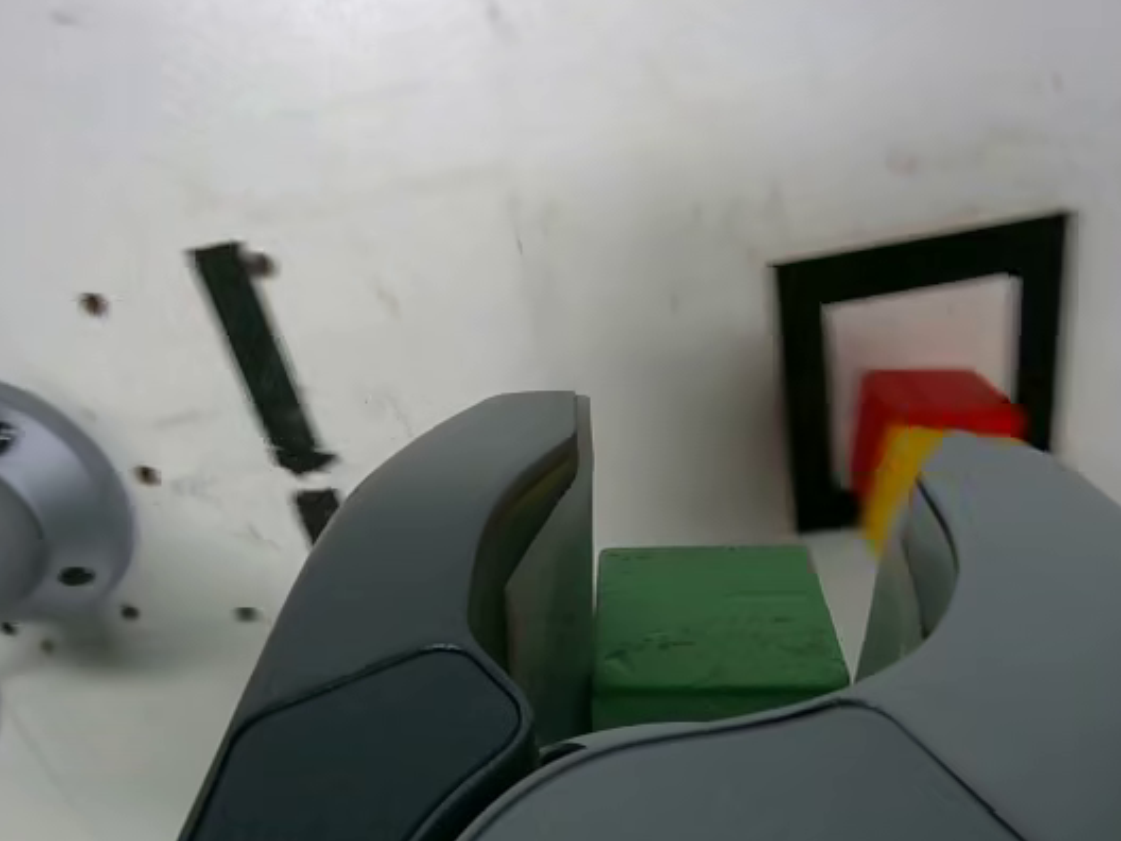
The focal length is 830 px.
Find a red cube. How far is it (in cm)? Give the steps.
Location: (954, 400)
Edge pixels: (853, 438), (992, 386)
Size in pixels = √((992 - 853)² + (438 - 386)²) = 148 px
Real size ≈ 4.7 cm
Distance from the camera = focal length × real size / size in pixels = 830 × 4.7 / 148 = 26.4 cm
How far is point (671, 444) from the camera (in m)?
0.304
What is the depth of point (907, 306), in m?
0.274
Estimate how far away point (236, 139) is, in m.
0.260
